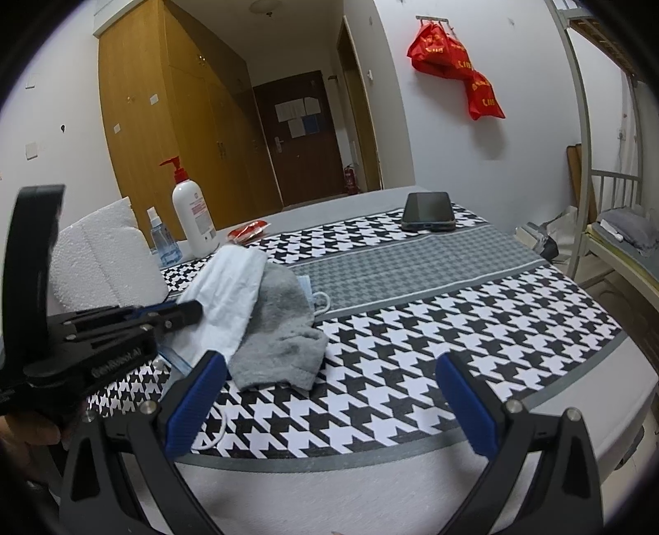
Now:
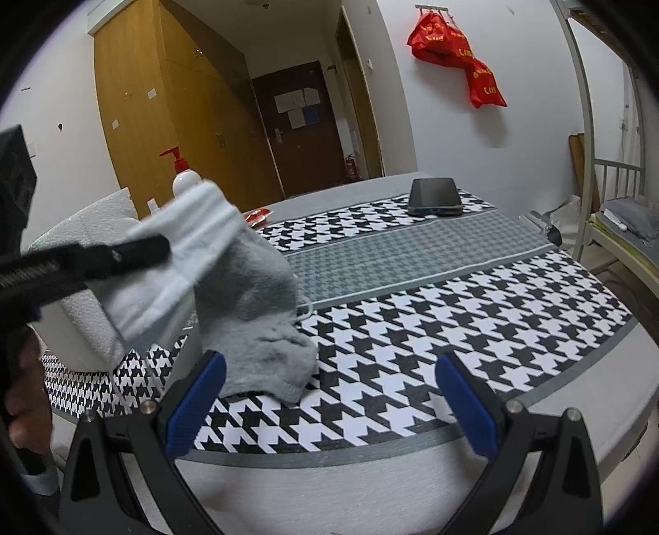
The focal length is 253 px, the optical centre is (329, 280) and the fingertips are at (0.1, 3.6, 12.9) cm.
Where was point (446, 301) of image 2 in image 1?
[434, 316]
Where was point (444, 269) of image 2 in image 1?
[434, 285]
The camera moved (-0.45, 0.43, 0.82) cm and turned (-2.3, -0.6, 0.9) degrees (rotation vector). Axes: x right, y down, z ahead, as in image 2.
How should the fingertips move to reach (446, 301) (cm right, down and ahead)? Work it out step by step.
Match in image 1: (434, 316)
Lens distortion: small
With the camera's turn undone = (434, 316) rotated by (2.3, 0.6, -0.9) degrees = (437, 304)
Disparity in x = 437 - 446 = -9 px, too small to triangulate
Depth by eye: about 17.8 cm
Right of the camera: about 8.9 cm
Down from the camera: about 1.6 cm
Offset = (right, down, depth) - fingertips = (8.9, 1.6, 17.8) - (0.1, 3.6, 12.9) = (8.8, -2.0, 4.9) cm
Between the fingers? no
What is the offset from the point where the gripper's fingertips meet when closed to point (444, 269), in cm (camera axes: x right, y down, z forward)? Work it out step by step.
Match in image 1: (434, 285)
Lens distortion: small
With the camera's turn undone = (434, 285) rotated by (2.3, 0.6, -0.9) degrees = (437, 273)
Disparity in x = 437 - 444 = -7 px, too small to triangulate
Depth by eye: about 21.0 cm
Right of the camera: about 10.3 cm
Down from the camera: about -1.0 cm
Offset = (right, down, depth) - fingertips = (10.3, -1.0, 21.0) - (0.1, 3.6, 12.9) = (10.2, -4.6, 8.1) cm
Between the fingers? no
